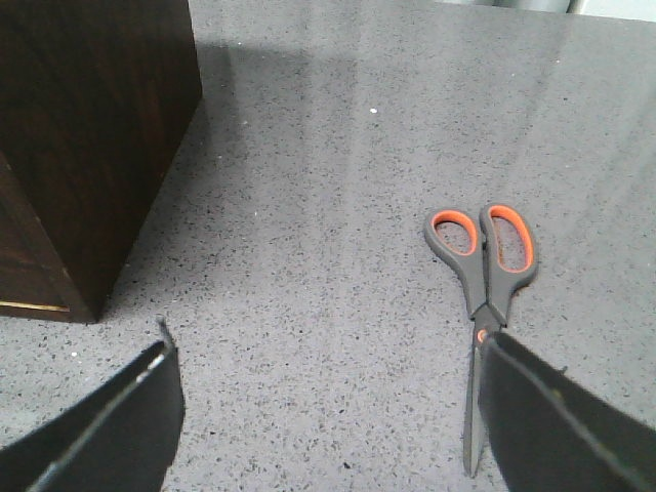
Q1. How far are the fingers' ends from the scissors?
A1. 237 mm

